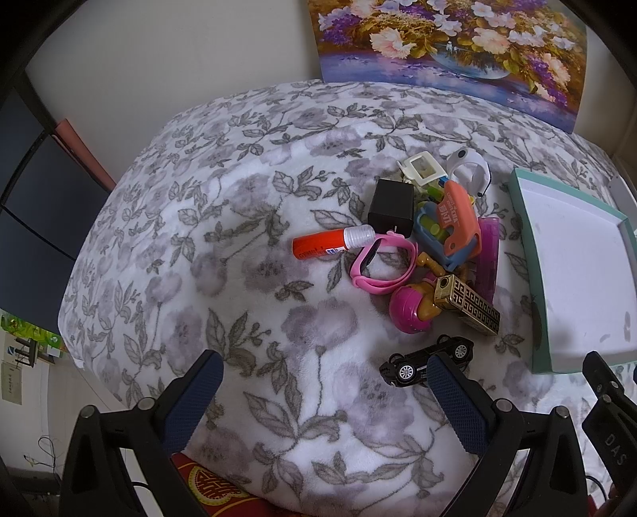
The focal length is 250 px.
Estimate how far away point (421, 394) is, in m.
0.170
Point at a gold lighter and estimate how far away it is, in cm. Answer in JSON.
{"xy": [452, 295], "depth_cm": 14.4}
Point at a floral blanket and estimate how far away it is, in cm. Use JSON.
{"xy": [186, 264], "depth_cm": 26.4}
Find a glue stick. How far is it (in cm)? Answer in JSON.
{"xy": [335, 241], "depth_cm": 20.5}
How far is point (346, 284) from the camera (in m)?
0.219
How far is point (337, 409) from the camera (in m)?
0.178
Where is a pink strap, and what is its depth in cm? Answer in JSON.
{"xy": [374, 286], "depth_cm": 20.0}
